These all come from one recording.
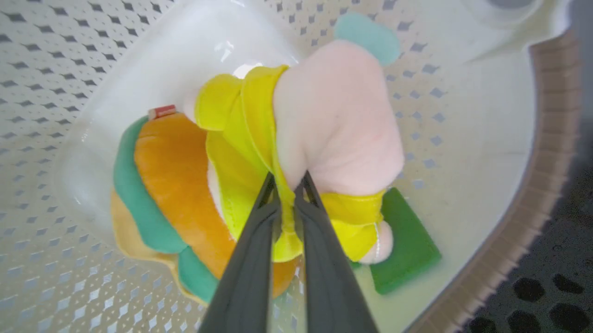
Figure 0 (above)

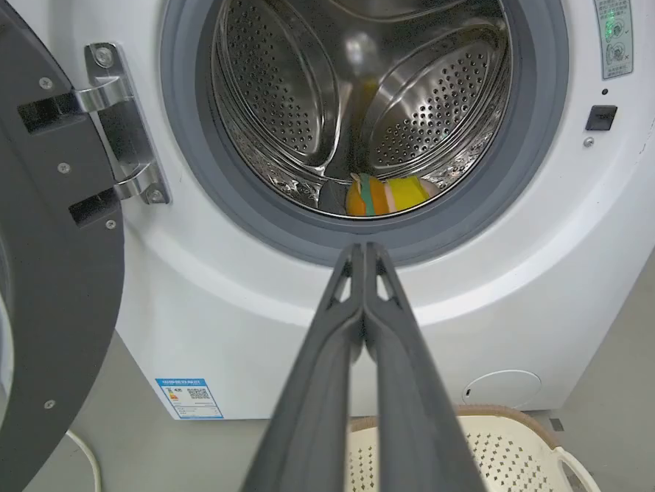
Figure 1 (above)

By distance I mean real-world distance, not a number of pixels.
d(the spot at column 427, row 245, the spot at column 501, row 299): 0.110 metres
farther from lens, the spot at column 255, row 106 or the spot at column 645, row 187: the spot at column 255, row 106
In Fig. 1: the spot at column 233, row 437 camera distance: 0.589 metres
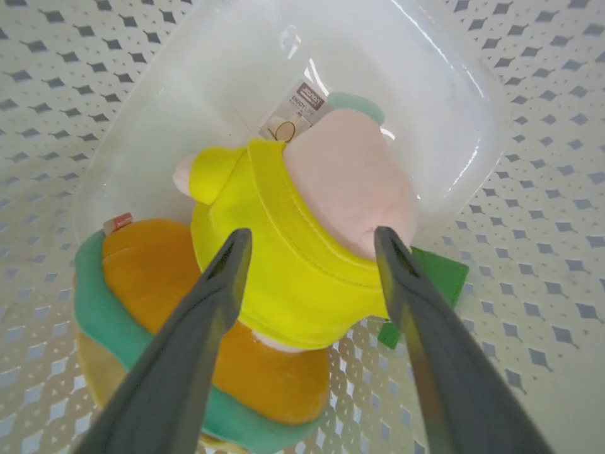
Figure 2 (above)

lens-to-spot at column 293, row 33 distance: 0.168 metres
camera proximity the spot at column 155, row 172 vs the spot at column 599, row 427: the spot at column 599, row 427
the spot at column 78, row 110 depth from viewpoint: 0.154 metres
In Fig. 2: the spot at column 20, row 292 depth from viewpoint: 0.153 metres
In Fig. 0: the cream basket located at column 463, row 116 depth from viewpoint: 0.110 metres
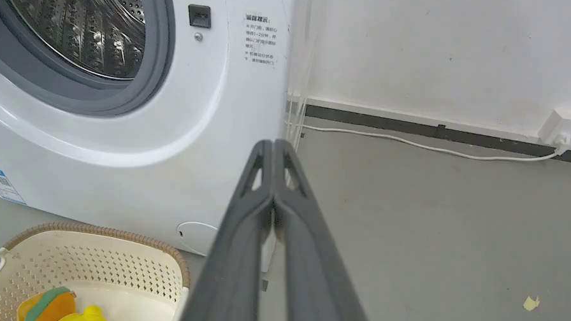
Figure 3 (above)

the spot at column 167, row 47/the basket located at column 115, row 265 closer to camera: the spot at column 167, row 47
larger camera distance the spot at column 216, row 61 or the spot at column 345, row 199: the spot at column 345, row 199
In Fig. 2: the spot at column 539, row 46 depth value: 0.125 metres
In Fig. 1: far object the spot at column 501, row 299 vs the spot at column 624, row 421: the spot at column 624, row 421
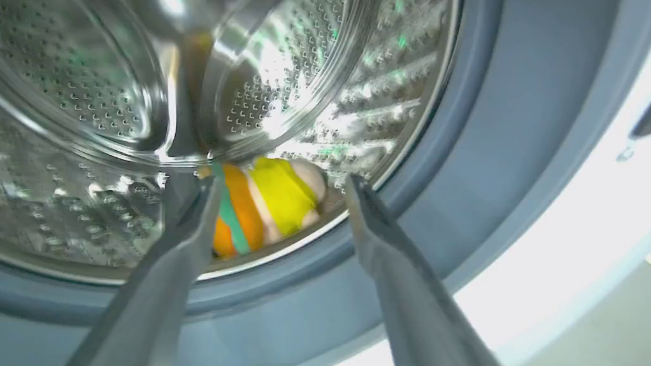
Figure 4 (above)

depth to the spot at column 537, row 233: 0.183 metres
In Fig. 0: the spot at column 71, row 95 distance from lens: 0.161 metres
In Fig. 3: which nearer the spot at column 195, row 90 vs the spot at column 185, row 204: the spot at column 195, row 90
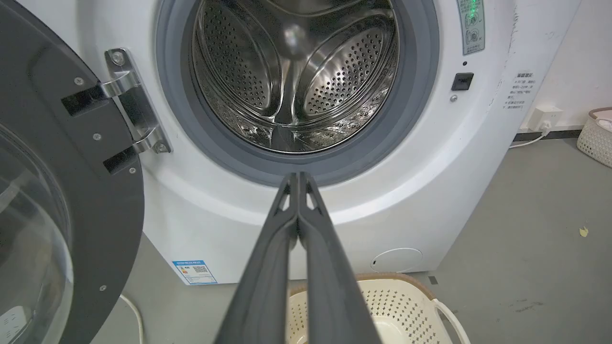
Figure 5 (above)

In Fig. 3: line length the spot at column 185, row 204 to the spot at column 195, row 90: 0.206 metres
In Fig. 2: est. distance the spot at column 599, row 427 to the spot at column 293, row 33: 0.213 metres
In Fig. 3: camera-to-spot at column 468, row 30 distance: 0.731 metres
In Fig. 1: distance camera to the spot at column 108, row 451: 0.596 metres
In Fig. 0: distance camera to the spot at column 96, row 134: 0.195 metres
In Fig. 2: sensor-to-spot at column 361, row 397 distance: 0.164 metres
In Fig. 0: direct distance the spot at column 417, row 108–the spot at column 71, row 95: 0.240 metres
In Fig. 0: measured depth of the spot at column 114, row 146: 0.201 metres
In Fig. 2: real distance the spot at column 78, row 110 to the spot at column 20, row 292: 0.094 metres
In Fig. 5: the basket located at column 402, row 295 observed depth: 0.444 metres
